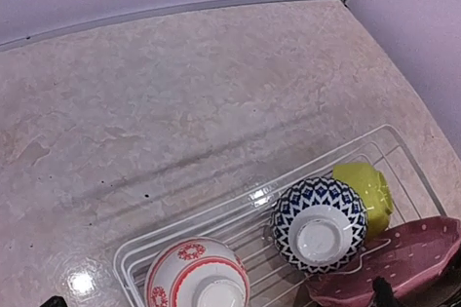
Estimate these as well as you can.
On the image's horizontal axis, does the red-patterned bowl @ (196,282) fall left or right of the black-and-white bowl @ (320,213)? Left
Is the black-and-white bowl @ (320,213) narrow enough to grasp if the fingers open to 2 inches? Answer yes or no. No
In the picture, does the path from the black-and-white bowl @ (320,213) to the red-patterned bowl @ (196,282) go down or up? Down
